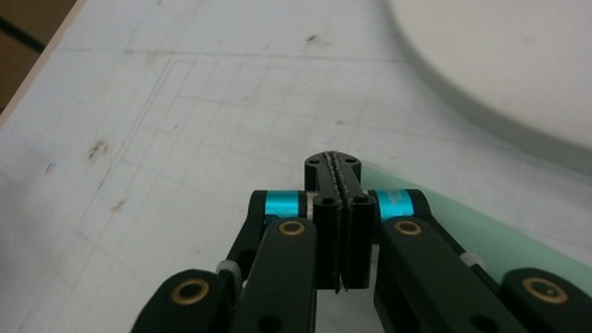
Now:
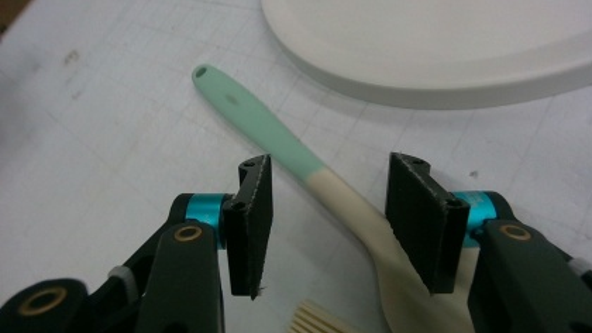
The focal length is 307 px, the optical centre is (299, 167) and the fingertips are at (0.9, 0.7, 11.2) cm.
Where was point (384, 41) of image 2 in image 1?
out of view
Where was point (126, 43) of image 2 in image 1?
[175, 125]
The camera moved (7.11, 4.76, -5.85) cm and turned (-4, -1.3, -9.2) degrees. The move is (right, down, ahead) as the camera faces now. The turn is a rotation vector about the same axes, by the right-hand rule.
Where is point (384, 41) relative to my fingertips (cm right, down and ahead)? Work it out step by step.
Same point in image 1: out of view, so can't triangulate
Estimated depth ≈ 11.9 cm
Right of the camera = (x - centre x) · depth / focal length = (384 - 299) · 11.9 / 307 = 3.3 cm
Down from the camera = (y - centre y) · depth / focal length = (41 - 167) · 11.9 / 307 = -4.9 cm
Offset = (right, down, depth) - fingertips = (3.3, -4.9, 11.9) - (0.9, 0.7, 11.2) = (2.4, -5.6, 0.7) cm
Would the fingertips close on that exact spot? no
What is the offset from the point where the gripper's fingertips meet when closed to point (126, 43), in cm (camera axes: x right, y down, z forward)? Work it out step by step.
Same point in image 1: (175, 125)
Lens distortion: small
Corrected for the turn = (175, 125) rotated by (4, 1.3, 9.2) degrees = (191, 85)
Disparity in x = 191 - 126 = 65 px
Pixels from centre = 191 - 299 = -108 px
Depth = (focal length · move right - pixels from centre · move ahead) / disparity = (307 · 7.11 - (-108) · (-5.85)) / 65 = (2182.77 - 631.8) / 65 = 1550.97 / 65 = 23.9 cm
Right of the camera ≈ -13.7 cm
Down from the camera ≈ -9.7 cm
Offset = (right, down, depth) - fingertips = (-13.7, -9.7, 23.9) - (0.9, 0.7, 11.2) = (-14.6, -10.4, 12.7) cm
Would the fingertips close on that exact spot? no
